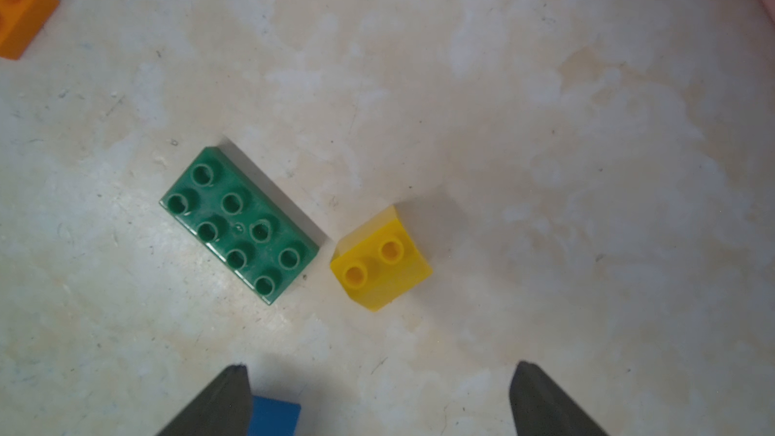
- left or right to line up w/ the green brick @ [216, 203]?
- left
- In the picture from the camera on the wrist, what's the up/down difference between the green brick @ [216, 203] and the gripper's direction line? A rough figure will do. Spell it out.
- up seventeen millimetres
